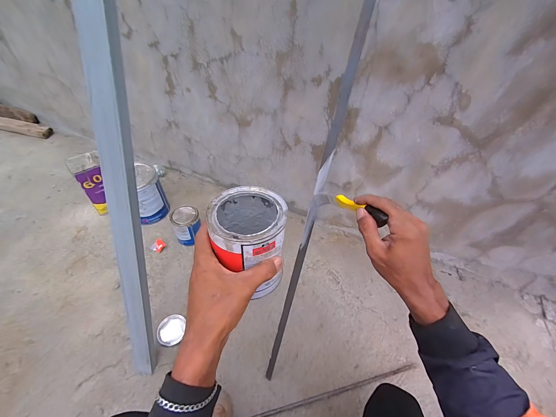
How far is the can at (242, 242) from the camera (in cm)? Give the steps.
Edges: (252, 186), (252, 299)
Physical size: about 16.1 cm
Apparent size = 299 - 186 = 113 px
Focal length: about 250 px
Depth = focal length * physical size / apparent size = 250 * 16.1 / 113 = 35.6 cm
